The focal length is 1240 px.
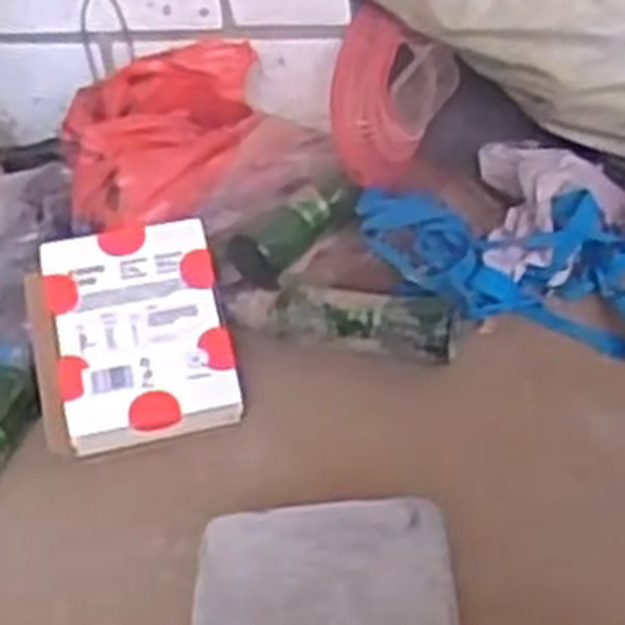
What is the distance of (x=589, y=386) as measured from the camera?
123.2cm

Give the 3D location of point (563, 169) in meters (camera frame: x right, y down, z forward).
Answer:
(0.276, -0.157, 1.339)

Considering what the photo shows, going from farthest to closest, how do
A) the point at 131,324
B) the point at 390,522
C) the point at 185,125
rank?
the point at 185,125 > the point at 131,324 > the point at 390,522

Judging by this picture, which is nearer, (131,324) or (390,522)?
(390,522)

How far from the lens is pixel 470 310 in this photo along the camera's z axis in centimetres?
129.1

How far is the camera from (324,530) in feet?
2.97

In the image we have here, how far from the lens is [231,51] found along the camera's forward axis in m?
1.37

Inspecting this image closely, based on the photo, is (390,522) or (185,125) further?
(185,125)

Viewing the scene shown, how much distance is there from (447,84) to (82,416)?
544mm

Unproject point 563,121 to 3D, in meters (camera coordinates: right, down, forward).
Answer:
(0.283, -0.215, 1.373)

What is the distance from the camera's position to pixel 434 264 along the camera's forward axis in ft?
4.35

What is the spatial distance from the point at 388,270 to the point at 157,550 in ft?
1.34

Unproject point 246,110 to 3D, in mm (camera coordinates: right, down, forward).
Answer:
(-73, -227, 1396)

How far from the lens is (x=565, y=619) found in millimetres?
1004

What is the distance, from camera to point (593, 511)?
110.4 cm

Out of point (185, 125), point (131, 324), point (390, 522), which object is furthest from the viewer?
point (185, 125)

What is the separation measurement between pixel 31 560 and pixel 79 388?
181mm

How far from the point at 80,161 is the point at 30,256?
0.12 m

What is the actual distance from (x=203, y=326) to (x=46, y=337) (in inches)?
6.43

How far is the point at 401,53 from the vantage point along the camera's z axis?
134.3cm

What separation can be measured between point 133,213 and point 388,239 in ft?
0.91

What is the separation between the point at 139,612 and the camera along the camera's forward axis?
1078 millimetres

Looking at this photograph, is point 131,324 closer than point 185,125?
Yes
